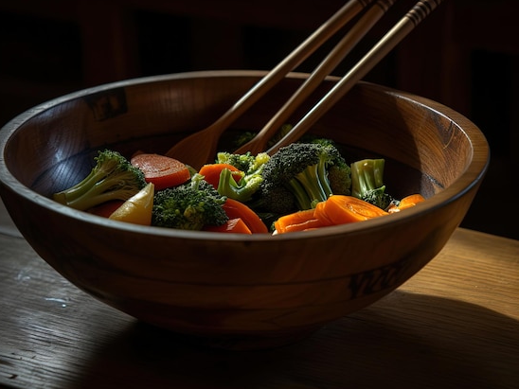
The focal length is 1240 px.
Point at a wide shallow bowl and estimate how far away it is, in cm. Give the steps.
Position in the image: (235, 264)
Edges: (4, 200), (466, 211)
Apparent size = √((466 − 4)² + (211 − 200)²) = 462 px
True size ≈ 24.2 cm
Depth = focal length × true size ÷ apparent size = 1240 × 24.2 ÷ 462 = 65.0 cm
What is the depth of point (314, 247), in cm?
60.8
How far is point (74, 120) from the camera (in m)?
0.804
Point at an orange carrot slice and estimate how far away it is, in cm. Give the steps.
Position in the image: (350, 209)
Edges: (324, 207), (388, 214)
Apparent size = √((388 − 324)² + (214 − 207)²) = 64 px
True size ≈ 3.6 cm
Depth = focal length × true size ÷ apparent size = 1240 × 3.6 ÷ 64 = 69.8 cm
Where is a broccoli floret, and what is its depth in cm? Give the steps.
Position in the image: (104, 183)
Edges: (58, 202), (139, 168)
Apparent size = √((139 − 58)² + (202 − 168)²) = 88 px
True size ≈ 5.4 cm
Depth = focal length × true size ÷ apparent size = 1240 × 5.4 ÷ 88 = 76.1 cm
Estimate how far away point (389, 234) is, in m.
0.618
